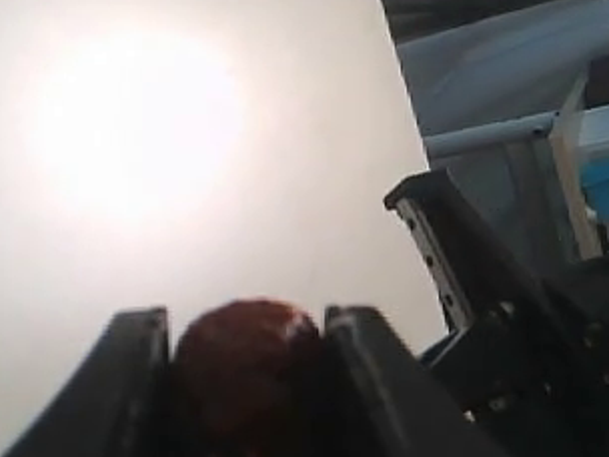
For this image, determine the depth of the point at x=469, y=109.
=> Around 229.2 cm.
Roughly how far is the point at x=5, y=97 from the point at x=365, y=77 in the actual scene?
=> About 47.8 cm, straight-line.
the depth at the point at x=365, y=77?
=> Roughly 84.4 cm.
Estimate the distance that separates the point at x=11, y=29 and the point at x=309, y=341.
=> Approximately 34.8 cm.
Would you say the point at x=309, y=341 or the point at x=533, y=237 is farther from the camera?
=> The point at x=533, y=237 is the farther one.
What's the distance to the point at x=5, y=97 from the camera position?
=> About 40.7 cm from the camera.
